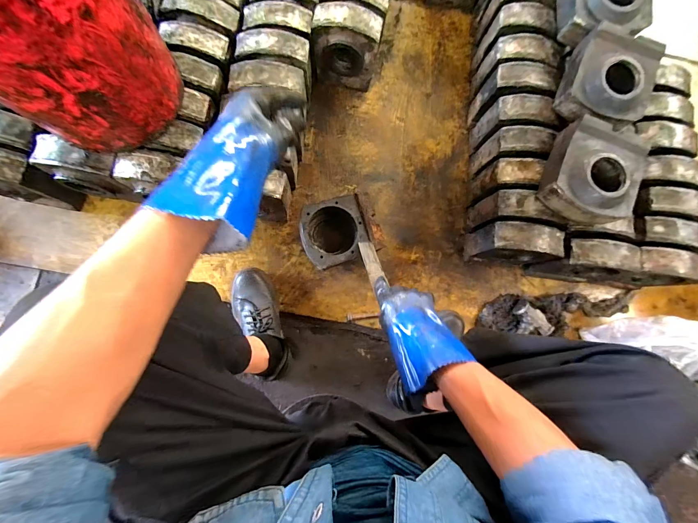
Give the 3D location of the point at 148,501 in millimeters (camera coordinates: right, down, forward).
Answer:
(-202, 243, 301)

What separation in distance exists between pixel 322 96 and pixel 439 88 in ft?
1.141

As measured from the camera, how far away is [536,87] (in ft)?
2.229

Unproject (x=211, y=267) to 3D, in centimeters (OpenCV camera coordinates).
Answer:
(-34.7, 1.5, 75.4)

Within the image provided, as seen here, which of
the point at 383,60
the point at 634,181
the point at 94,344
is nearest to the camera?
the point at 94,344

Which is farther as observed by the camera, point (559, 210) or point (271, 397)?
point (271, 397)

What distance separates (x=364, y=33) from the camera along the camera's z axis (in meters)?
0.678

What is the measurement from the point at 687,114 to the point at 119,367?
1.192 metres

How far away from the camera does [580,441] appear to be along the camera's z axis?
372mm

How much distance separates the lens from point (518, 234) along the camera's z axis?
0.641 m

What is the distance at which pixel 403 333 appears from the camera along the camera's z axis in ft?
1.536

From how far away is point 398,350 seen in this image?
1.522ft

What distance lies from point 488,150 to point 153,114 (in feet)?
2.436

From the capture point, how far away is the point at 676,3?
1.093m

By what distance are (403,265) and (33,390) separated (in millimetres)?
713

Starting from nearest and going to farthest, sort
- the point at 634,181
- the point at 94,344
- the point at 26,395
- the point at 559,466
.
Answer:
1. the point at 26,395
2. the point at 94,344
3. the point at 559,466
4. the point at 634,181

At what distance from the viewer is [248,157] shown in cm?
27.3

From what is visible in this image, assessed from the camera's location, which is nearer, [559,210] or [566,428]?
[566,428]

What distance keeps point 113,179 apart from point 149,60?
0.269 meters

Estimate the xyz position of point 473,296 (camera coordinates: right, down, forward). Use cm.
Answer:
(34.1, 9.5, 81.5)

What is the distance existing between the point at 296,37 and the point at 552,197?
65.6 cm

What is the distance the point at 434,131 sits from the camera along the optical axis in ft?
2.841

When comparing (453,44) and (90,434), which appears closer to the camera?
(90,434)
